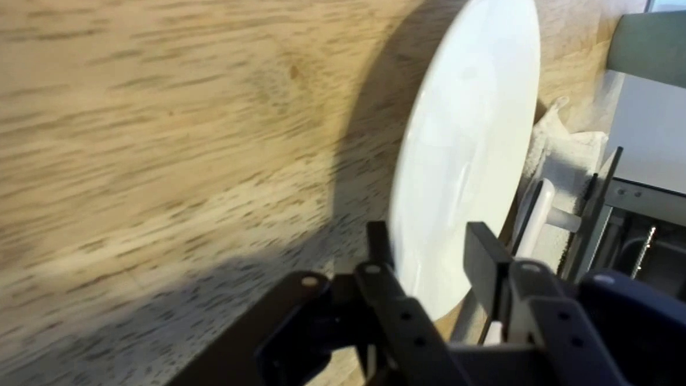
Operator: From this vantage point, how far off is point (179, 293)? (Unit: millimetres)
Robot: 127 millimetres
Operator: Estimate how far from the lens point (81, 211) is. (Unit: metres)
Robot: 0.100 metres
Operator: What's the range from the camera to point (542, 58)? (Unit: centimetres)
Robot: 29.7 centimetres
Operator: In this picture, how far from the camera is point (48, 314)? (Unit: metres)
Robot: 0.102 metres
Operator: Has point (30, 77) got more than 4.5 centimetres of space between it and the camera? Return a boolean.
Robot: true
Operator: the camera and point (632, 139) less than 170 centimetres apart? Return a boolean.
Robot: true
